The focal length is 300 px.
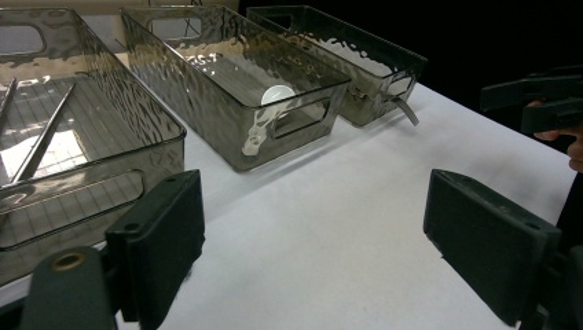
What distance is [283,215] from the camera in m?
0.269

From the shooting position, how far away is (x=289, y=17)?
1.781ft

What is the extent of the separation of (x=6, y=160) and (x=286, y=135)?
24.4cm

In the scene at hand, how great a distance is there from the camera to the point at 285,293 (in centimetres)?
21.5

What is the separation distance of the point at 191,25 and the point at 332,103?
0.261 metres

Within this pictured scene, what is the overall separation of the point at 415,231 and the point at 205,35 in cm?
40.9

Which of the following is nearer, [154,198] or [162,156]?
[154,198]

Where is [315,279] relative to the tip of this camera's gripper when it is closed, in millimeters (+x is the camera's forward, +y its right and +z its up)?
(115, 9, -80)

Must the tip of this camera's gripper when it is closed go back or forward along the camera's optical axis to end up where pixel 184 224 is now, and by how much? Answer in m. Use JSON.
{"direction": "back", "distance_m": 0.034}

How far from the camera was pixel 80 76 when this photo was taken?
36.2 cm

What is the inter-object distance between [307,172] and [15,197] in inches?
9.12

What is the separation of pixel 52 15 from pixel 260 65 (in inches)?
9.55

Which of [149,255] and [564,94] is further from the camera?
[564,94]

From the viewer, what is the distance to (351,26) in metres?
0.522

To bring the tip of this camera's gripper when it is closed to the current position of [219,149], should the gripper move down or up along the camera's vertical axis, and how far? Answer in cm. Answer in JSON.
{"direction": "up", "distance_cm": 2.4}

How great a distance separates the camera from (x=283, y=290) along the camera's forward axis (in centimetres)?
21.6

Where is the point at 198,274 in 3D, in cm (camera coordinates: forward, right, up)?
(21.2, -6.6, -7.8)

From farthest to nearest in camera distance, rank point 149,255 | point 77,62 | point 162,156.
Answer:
point 77,62 → point 162,156 → point 149,255

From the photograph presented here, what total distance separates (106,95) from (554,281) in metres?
0.396

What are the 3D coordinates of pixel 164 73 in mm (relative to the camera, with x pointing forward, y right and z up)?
(334, -143, 103)

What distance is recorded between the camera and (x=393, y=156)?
0.379 metres

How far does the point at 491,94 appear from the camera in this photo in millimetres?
317

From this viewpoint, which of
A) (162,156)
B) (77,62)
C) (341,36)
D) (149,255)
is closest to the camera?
(149,255)

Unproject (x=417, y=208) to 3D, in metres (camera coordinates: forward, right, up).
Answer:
(0.314, 0.133, -0.045)

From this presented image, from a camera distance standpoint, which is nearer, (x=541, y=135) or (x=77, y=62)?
(x=541, y=135)

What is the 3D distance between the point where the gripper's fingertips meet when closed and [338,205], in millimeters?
186

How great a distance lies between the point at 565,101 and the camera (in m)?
0.245
